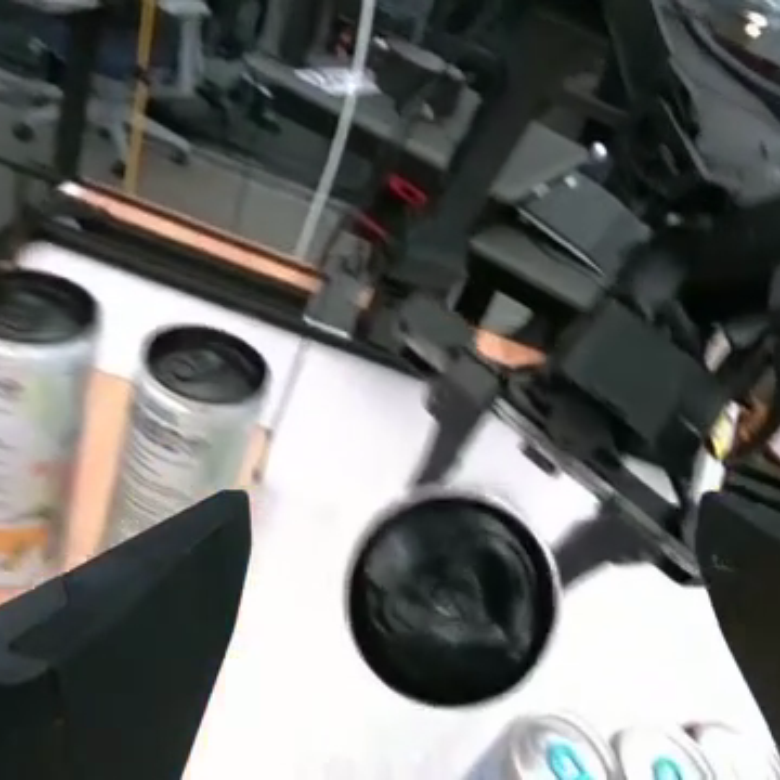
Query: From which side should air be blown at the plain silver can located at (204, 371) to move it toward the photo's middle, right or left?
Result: left
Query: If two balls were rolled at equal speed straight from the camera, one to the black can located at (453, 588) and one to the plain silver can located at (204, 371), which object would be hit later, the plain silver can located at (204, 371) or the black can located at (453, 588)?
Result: the plain silver can
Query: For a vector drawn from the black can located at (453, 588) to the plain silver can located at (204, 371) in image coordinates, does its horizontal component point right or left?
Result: left
